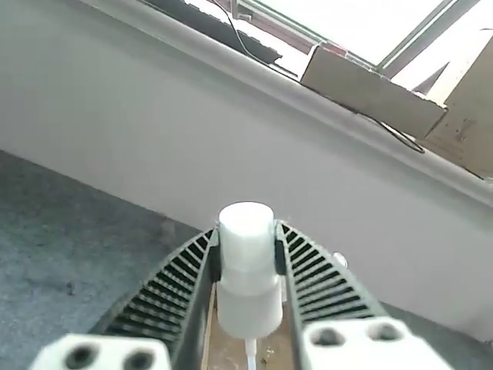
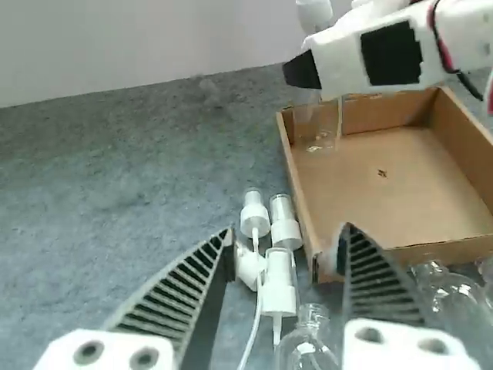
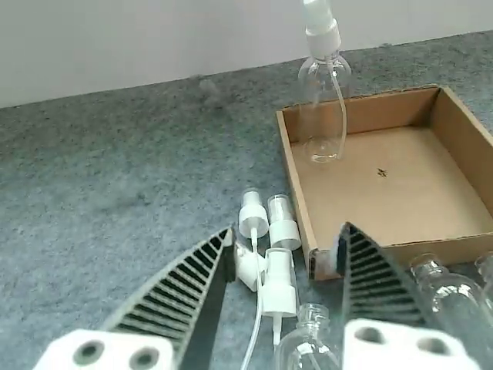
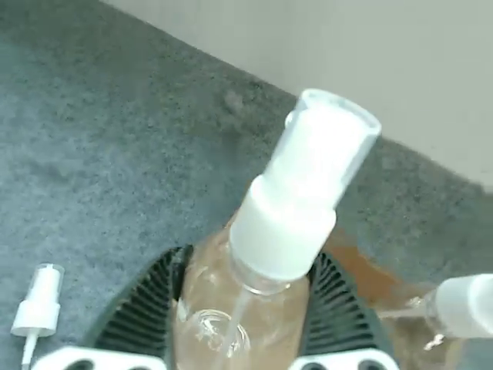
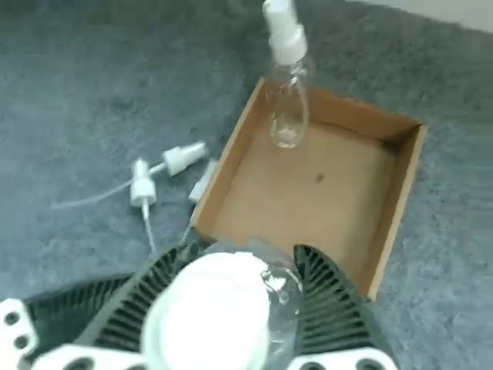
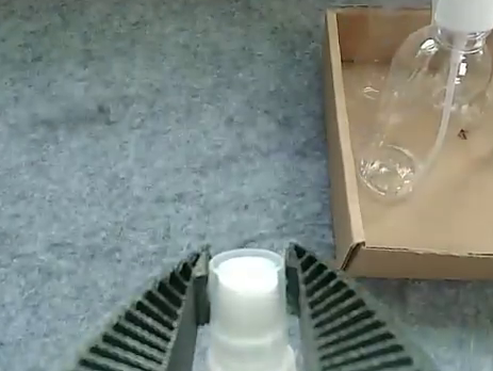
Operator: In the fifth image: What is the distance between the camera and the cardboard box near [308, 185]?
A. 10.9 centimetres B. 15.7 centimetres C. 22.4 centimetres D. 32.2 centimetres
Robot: D. 32.2 centimetres
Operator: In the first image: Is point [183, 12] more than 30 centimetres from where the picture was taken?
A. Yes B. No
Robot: A. Yes
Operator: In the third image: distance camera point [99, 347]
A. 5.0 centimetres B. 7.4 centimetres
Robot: B. 7.4 centimetres
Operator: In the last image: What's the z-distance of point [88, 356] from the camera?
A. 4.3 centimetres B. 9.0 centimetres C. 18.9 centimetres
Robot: B. 9.0 centimetres
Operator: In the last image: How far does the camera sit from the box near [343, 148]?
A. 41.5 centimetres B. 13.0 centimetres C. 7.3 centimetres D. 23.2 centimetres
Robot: D. 23.2 centimetres
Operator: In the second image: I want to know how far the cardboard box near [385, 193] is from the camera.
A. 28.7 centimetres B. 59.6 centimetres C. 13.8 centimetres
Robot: A. 28.7 centimetres
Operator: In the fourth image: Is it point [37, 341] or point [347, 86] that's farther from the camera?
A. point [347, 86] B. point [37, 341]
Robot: A. point [347, 86]
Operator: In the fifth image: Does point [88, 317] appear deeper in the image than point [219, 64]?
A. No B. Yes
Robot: A. No
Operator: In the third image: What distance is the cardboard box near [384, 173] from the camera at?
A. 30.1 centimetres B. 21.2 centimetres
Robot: A. 30.1 centimetres
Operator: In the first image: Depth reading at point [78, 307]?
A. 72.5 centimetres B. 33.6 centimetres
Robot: B. 33.6 centimetres
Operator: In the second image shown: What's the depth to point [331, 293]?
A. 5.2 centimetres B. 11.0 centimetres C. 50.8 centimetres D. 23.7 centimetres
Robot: D. 23.7 centimetres
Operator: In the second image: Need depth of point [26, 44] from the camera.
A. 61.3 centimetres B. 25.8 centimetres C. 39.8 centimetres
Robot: C. 39.8 centimetres
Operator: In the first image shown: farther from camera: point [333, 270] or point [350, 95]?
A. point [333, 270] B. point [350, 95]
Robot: B. point [350, 95]
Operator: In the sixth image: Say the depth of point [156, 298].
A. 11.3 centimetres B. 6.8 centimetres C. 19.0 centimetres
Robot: A. 11.3 centimetres
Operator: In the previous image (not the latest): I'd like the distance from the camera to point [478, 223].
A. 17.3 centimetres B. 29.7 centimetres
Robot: B. 29.7 centimetres
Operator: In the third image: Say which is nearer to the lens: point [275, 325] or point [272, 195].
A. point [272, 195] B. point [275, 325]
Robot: B. point [275, 325]
